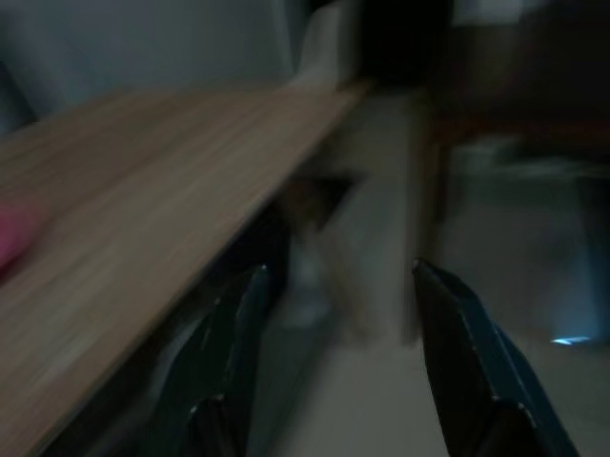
[INFO] direct distance the spot at x=445, y=335–the spot at x=479, y=358 (mm): 13
[INFO] viewer distance to the spot at x=451, y=301 (mm): 84
[INFO] 3D distance between the spot at x=499, y=56 and the spot at x=223, y=177 (mm): 684
[INFO] farther from lens, the spot at x=479, y=358 or the spot at x=499, y=56: spot at x=499, y=56
[INFO] estimated depth of the spot at x=445, y=335 (mm): 83
[INFO] the spot at x=23, y=297 depth value (mm): 350
